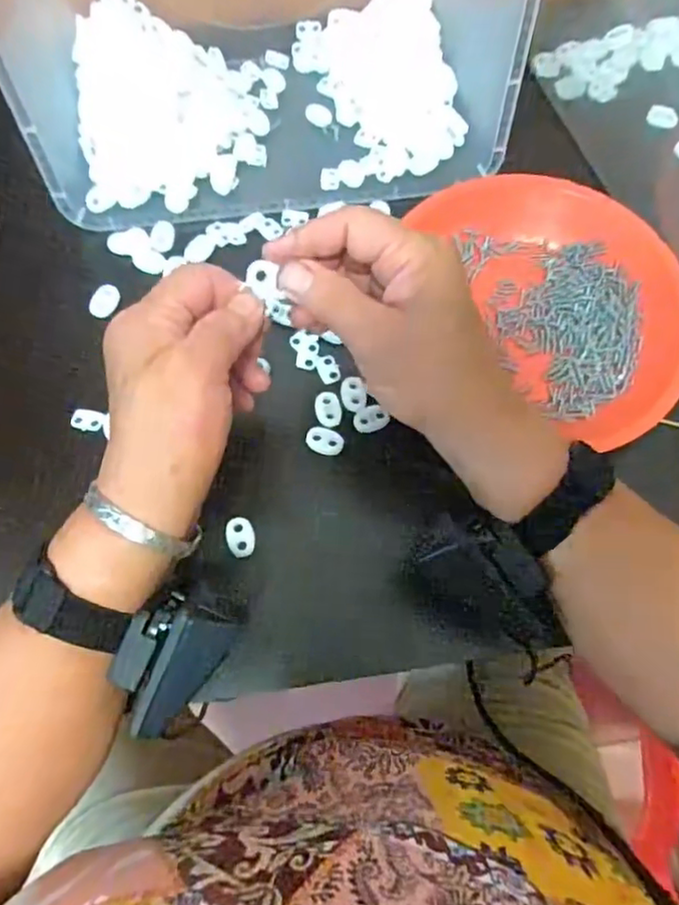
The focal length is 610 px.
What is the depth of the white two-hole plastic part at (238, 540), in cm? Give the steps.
Opposite edges: (240, 516), (240, 559)
Actual size ≈ 2.4 cm
Apparent size = 559 − 516 = 43 px
Depth = focal length × actual size ÷ apparent size = 610 × 2.4 ÷ 43 = 34.0 cm
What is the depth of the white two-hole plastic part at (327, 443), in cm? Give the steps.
Opposite edges: (305, 441), (344, 441)
Actual size ≈ 2.3 cm
Apparent size = 344 − 305 = 39 px
Depth = focal length × actual size ÷ apparent size = 610 × 2.3 ÷ 39 = 36.0 cm
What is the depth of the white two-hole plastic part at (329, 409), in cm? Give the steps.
Opposite edges: (328, 391), (328, 427)
Actual size ≈ 2.2 cm
Apparent size = 427 − 391 = 36 px
Depth = focal length × actual size ÷ apparent size = 610 × 2.2 ÷ 36 = 37.3 cm
